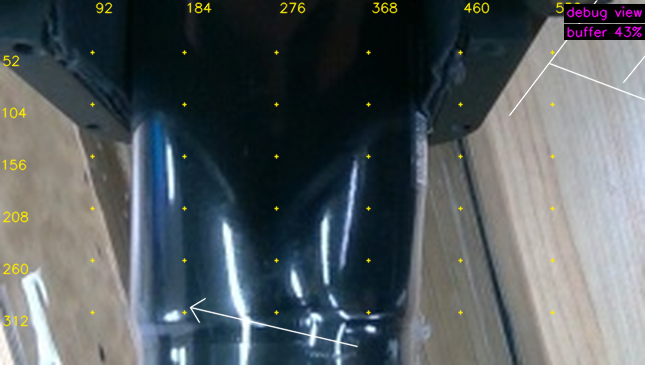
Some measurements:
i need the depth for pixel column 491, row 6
From where the picture was taken, pixel column 491, row 6 is about 6.9 cm away.
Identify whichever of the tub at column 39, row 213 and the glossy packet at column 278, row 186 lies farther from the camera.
Between the tub at column 39, row 213 and the glossy packet at column 278, row 186, the greater distance from the camera belongs to the tub.
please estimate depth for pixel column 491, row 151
In camera coordinates, pixel column 491, row 151 has a depth of 24.3 cm.
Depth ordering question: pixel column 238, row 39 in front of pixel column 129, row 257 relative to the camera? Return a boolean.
True
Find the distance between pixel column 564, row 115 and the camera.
As far as I can tell, pixel column 564, row 115 is 23.9 cm from the camera.
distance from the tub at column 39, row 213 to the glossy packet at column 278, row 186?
As the crow flies, the tub at column 39, row 213 to the glossy packet at column 278, row 186 is 17.0 cm.
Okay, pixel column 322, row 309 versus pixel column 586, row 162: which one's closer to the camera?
Comparing pixel column 322, row 309 and pixel column 586, row 162, the smaller distance from the camera belongs to pixel column 322, row 309.
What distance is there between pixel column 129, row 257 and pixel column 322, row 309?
Pixel column 129, row 257 and pixel column 322, row 309 are 19.9 cm apart.
